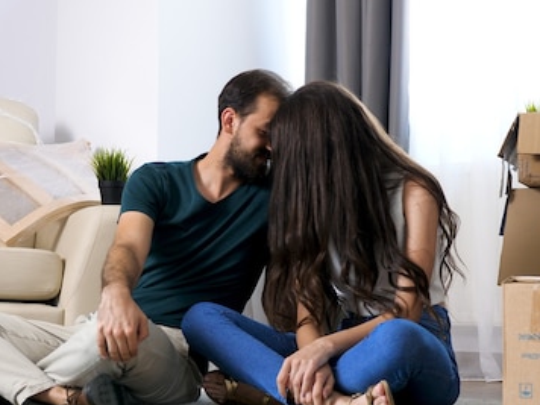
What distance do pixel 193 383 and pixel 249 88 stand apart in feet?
1.96

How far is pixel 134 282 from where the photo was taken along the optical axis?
85.7 inches

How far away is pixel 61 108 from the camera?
454 centimetres

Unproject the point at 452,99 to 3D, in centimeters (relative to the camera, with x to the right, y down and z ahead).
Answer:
(59, -33, 385)

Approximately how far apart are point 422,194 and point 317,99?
27 cm

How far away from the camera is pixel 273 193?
224cm

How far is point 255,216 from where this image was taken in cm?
241

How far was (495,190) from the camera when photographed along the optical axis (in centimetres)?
369

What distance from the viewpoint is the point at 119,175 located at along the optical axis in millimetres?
3991

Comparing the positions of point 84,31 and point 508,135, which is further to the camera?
point 84,31

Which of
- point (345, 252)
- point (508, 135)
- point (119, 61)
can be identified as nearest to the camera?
point (345, 252)

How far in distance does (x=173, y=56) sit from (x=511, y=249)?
1.60 meters

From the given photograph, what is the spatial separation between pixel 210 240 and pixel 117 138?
1.96 metres

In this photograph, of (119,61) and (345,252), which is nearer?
(345,252)

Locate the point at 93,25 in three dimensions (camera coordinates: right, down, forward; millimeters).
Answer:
(-655, -657, 4429)

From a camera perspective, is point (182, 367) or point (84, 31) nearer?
point (182, 367)

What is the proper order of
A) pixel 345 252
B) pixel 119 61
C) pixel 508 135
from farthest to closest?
pixel 119 61
pixel 508 135
pixel 345 252

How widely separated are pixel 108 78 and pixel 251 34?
55 centimetres

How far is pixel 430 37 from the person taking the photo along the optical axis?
393cm

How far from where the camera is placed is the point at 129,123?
4260 millimetres

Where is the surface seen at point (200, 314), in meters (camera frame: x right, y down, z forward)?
(-0.13, 0.21, 2.21)

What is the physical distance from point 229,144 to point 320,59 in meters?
1.76

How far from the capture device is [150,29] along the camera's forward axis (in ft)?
13.8
